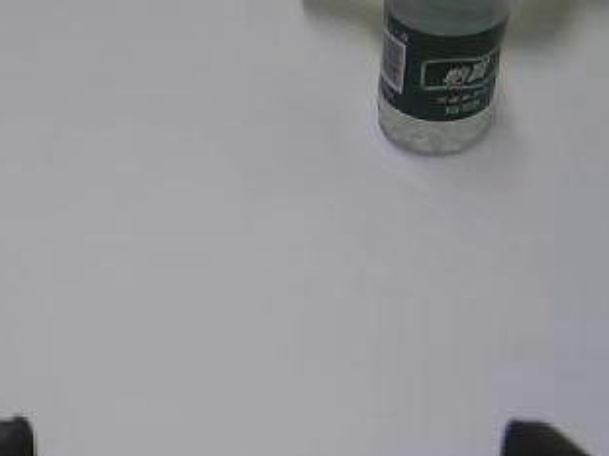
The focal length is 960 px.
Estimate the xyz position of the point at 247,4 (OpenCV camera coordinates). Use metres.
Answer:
(-0.035, -0.138, 0.594)

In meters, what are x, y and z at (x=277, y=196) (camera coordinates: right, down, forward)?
(-0.014, -0.016, 0.483)

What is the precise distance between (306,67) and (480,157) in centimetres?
11.7

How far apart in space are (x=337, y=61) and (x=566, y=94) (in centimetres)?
12.6

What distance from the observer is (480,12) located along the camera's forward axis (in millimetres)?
439

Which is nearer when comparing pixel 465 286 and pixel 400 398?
pixel 400 398

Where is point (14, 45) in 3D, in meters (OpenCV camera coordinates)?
(-0.174, -0.110, 0.571)

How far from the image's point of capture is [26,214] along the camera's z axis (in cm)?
47.7

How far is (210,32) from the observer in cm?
57.7

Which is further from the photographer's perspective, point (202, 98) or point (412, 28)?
point (202, 98)

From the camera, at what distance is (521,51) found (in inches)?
21.91

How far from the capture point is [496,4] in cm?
44.0

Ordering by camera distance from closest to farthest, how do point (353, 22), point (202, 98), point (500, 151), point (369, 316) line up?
point (369, 316) → point (500, 151) → point (202, 98) → point (353, 22)

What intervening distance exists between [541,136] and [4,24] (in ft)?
1.069

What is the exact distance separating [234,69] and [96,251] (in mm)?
151

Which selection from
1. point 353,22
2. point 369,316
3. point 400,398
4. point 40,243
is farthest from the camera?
point 353,22

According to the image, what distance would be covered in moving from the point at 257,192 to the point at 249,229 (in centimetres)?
2.6

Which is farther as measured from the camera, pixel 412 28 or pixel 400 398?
pixel 412 28

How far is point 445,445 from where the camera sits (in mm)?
389

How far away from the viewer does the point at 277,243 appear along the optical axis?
46.2cm

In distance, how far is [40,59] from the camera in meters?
0.562

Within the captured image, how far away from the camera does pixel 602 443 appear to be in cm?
38.9

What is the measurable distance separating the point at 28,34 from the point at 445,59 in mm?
267
